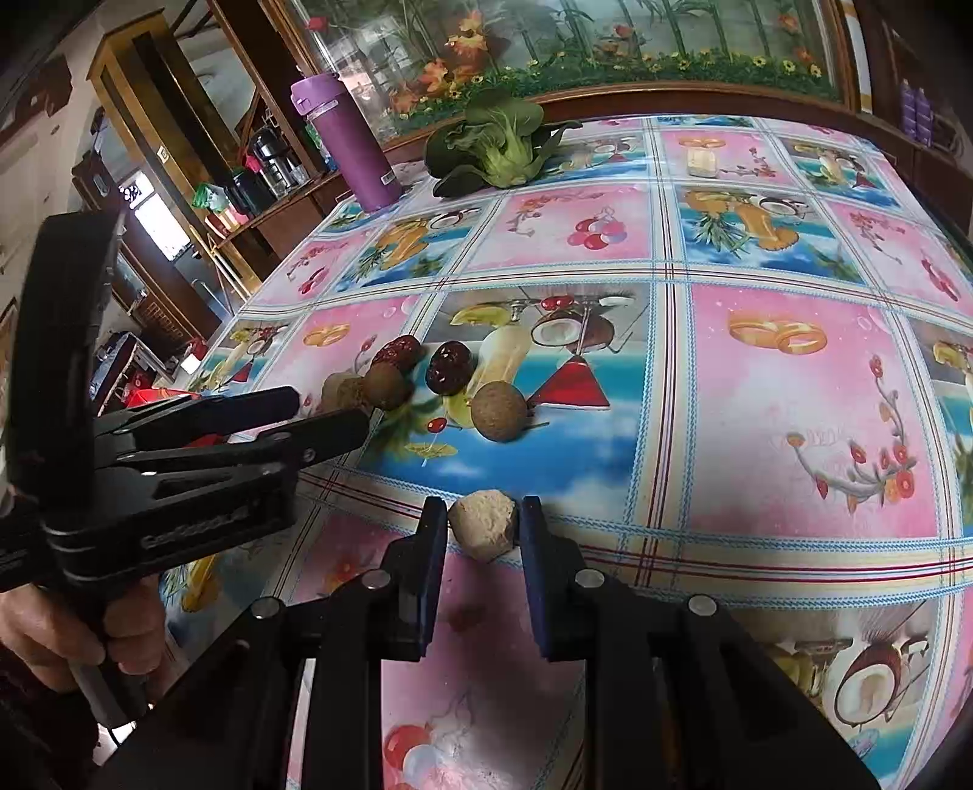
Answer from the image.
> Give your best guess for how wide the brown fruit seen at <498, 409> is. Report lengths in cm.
2.3 centimetres
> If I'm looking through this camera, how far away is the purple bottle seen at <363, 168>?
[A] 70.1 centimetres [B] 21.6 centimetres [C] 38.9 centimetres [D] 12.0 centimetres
[C] 38.9 centimetres
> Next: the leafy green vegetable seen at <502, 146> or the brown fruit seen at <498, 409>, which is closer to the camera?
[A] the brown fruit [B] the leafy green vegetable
[A] the brown fruit
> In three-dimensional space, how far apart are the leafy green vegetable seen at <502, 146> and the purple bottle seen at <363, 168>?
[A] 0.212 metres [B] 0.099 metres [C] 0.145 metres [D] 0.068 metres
[A] 0.212 metres
